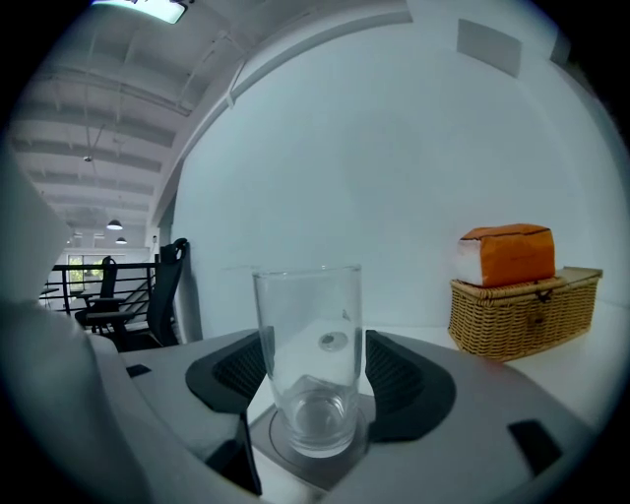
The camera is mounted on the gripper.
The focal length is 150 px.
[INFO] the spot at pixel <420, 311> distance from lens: 10.0 inches.
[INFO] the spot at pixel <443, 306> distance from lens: 9.1 inches.
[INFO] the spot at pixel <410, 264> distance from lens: 10.5 inches.
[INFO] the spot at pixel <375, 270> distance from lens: 11.8 inches.
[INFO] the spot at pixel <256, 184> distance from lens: 19.2 inches.
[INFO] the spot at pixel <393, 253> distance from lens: 11.2 inches.
